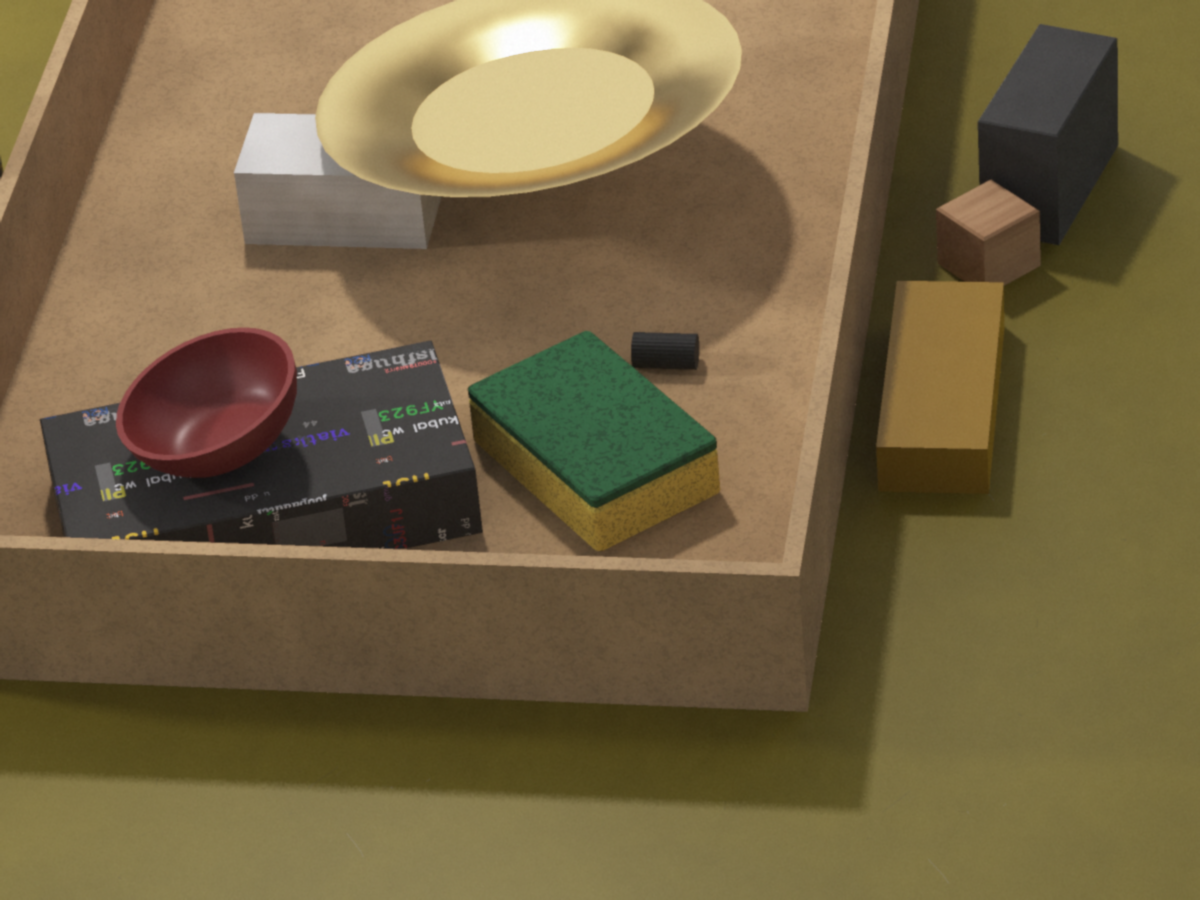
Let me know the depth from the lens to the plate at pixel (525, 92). 225 cm
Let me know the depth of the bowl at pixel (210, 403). 209 cm
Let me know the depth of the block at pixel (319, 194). 224 cm
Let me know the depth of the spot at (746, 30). 237 cm
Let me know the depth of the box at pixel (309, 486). 206 cm
